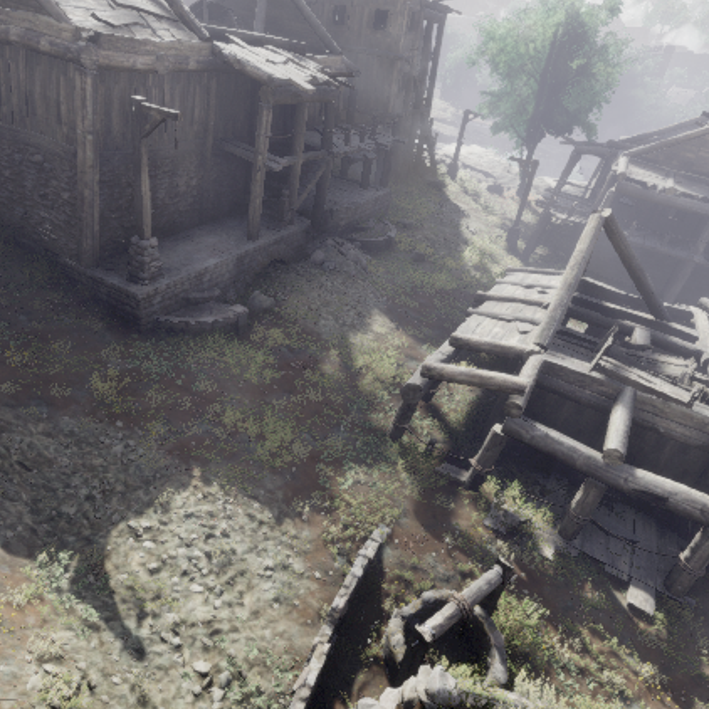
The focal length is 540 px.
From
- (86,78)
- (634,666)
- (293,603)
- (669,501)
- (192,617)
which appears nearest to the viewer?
(192,617)

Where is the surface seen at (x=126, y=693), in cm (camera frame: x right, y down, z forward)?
(-316, 465, 750)

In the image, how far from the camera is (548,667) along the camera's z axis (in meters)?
10.3

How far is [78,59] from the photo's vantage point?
40.6ft

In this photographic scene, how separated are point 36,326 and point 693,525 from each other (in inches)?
670

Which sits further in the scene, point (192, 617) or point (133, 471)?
point (133, 471)

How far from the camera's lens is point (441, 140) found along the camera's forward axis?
6381cm

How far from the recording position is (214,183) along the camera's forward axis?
18.8 m

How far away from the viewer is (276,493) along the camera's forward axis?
39.3 feet

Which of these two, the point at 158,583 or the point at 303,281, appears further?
the point at 303,281

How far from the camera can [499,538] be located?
12.7 metres

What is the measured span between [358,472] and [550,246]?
2378cm

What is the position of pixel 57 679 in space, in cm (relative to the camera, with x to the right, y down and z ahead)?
(-375, 408, 678)

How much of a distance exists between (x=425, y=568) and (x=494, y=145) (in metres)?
67.4

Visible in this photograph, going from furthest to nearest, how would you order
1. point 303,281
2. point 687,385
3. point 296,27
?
1. point 296,27
2. point 303,281
3. point 687,385

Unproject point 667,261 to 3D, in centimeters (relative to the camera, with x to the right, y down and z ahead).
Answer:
(1613, -491, 2867)

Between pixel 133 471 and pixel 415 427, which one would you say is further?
pixel 415 427

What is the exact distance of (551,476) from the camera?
14.9 m

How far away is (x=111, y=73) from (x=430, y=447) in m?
12.8

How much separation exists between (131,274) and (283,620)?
9784 mm

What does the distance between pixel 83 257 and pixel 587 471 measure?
13.9 m

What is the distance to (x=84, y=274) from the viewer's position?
48.2 ft

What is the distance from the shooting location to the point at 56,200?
14387mm
